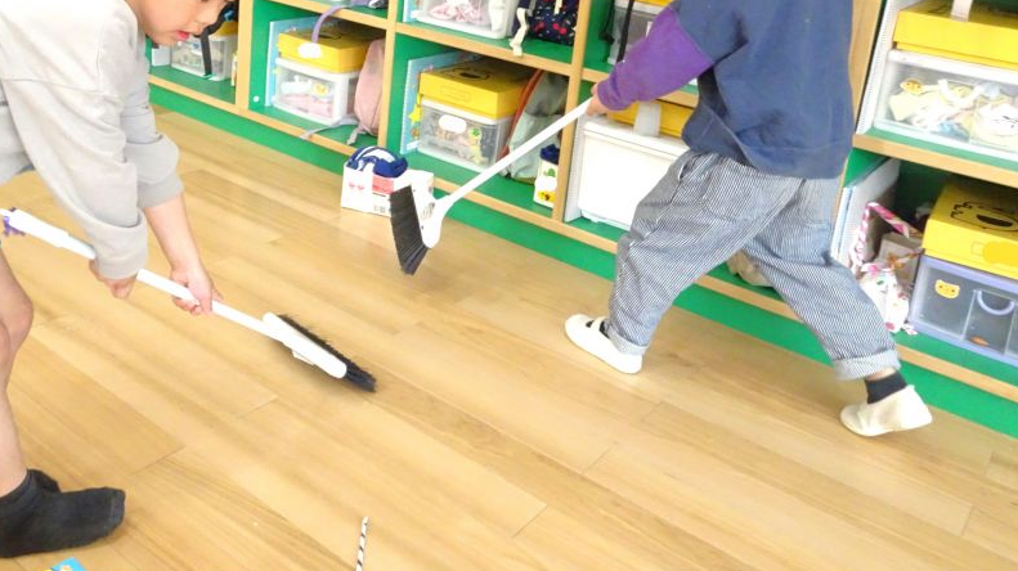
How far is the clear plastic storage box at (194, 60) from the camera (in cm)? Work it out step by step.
Edges: (169, 56), (234, 56)
Physical size ~ 20.5 cm
Apparent size = 234 - 169 = 65 px
Focal length ~ 990 px
Depth = focal length * physical size / apparent size = 990 * 20.5 / 65 = 312.2 cm
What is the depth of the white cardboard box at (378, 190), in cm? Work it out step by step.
Edges: (342, 181), (432, 183)
Physical size ~ 21.9 cm
Apparent size = sqrt((432 - 342)**2 + (183 - 181)**2) = 90 px
Depth = focal length * physical size / apparent size = 990 * 21.9 / 90 = 240.9 cm
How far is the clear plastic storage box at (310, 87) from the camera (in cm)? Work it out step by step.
Edges: (273, 85), (352, 101)
Physical size ~ 22.5 cm
Apparent size = sqrt((352 - 273)**2 + (101 - 85)**2) = 81 px
Depth = focal length * physical size / apparent size = 990 * 22.5 / 81 = 275.0 cm
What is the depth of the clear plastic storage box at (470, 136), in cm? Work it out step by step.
Edges: (419, 126), (507, 144)
Physical size ~ 22.2 cm
Apparent size = sqrt((507 - 419)**2 + (144 - 126)**2) = 90 px
Depth = focal length * physical size / apparent size = 990 * 22.2 / 90 = 244.2 cm
